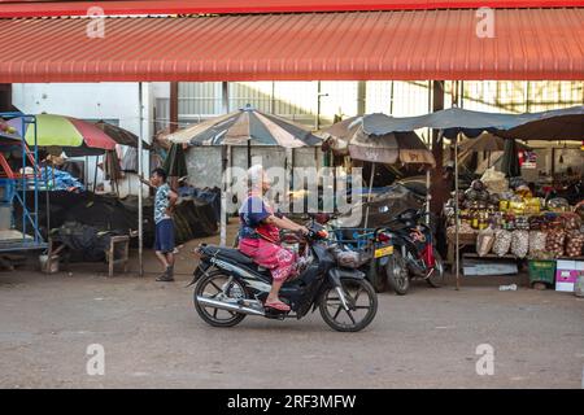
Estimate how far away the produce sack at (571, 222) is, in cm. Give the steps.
Endpoints: (564, 224), (583, 224)
Real size ≈ 28.4 cm
Size in pixels = 583 − 564 = 19 px
Focal length ≈ 850 px
Distance = focal length × real size / size in pixels = 850 × 28.4 / 19 = 1270.5 cm
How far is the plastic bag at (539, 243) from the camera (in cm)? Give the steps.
Endpoints: (535, 230), (535, 255)
Real size ≈ 36.1 cm
Size in pixels = 255 − 230 = 25 px
Distance = focal length × real size / size in pixels = 850 × 36.1 / 25 = 1227.4 cm
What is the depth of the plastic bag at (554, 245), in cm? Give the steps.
Endpoints: (555, 229), (555, 257)
Real size ≈ 40.5 cm
Size in pixels = 257 − 229 = 28 px
Distance = focal length × real size / size in pixels = 850 × 40.5 / 28 = 1229.5 cm
